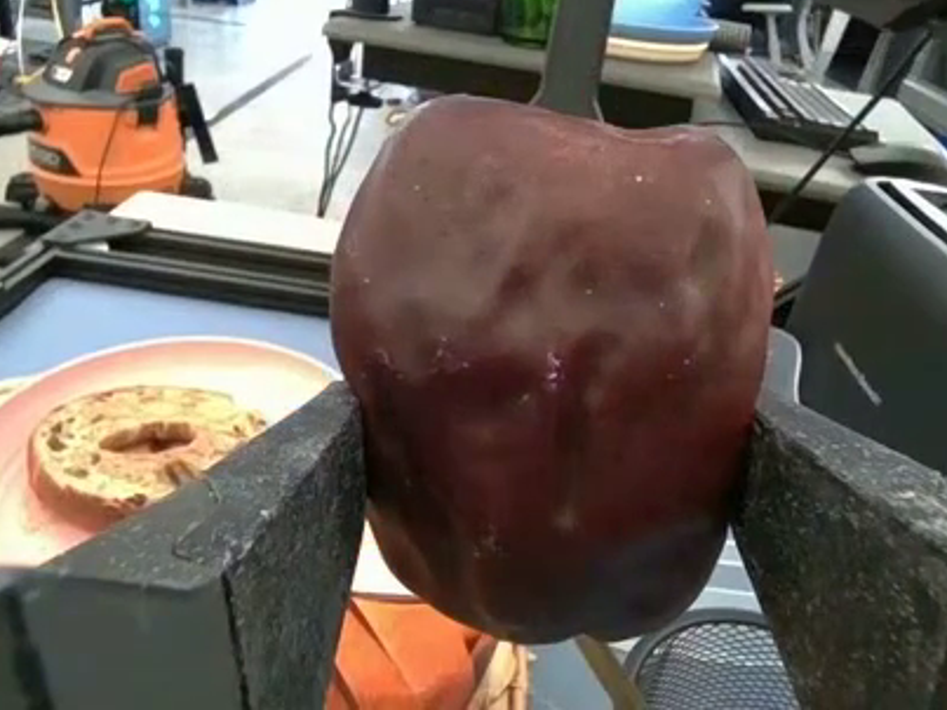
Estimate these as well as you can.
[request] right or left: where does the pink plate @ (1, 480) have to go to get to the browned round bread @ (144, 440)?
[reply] Right.
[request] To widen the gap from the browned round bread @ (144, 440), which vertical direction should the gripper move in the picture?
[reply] Up.
